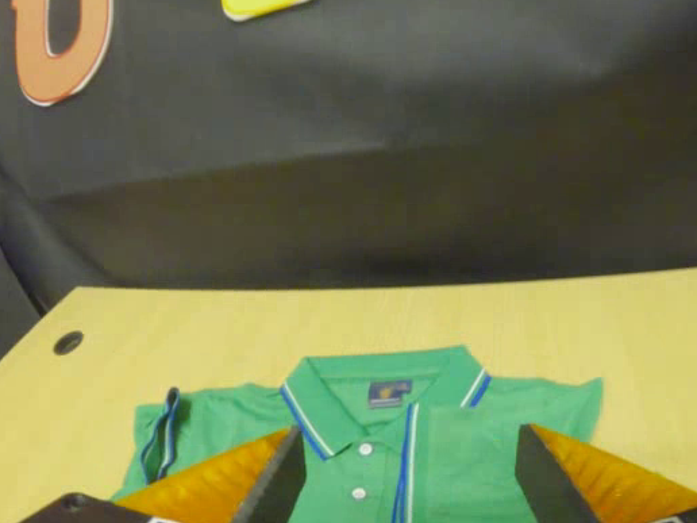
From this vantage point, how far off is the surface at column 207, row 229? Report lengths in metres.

0.497

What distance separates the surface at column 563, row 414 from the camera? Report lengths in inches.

10.8

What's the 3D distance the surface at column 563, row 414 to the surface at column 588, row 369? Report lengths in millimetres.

60

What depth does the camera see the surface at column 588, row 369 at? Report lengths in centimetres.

30.9

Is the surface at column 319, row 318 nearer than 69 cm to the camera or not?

yes

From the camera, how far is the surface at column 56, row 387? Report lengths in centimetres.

41.9

